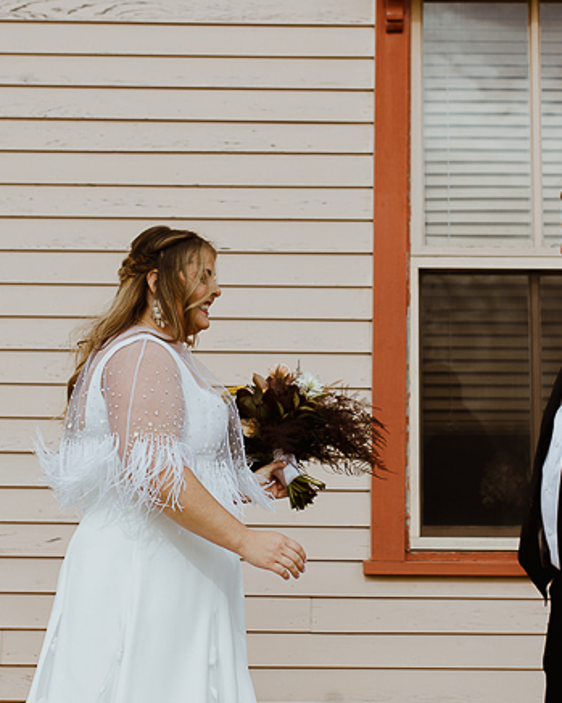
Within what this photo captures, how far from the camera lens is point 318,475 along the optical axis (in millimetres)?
3998

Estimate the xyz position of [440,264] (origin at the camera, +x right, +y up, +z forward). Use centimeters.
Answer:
(60, 32, 413)

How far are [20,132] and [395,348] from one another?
1.61 m

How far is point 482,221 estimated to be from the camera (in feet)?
13.8

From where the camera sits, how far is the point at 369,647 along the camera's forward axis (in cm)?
384

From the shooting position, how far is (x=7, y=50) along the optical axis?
166 inches

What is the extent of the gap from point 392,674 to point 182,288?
6.01 feet

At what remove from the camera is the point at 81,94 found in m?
4.19

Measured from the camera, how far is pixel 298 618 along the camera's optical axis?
3.87m

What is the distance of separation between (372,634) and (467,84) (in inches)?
83.9

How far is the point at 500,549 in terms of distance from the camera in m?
3.96

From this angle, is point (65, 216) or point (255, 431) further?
point (65, 216)

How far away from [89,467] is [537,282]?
2.17 meters

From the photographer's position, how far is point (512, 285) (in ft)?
13.6

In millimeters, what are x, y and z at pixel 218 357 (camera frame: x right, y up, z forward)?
(-229, -26, 4019)

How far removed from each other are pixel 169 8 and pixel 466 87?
46.0 inches

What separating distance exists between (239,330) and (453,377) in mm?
818

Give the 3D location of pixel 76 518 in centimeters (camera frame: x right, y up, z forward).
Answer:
(-74, -61, 394)

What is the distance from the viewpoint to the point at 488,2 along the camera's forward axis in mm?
4350
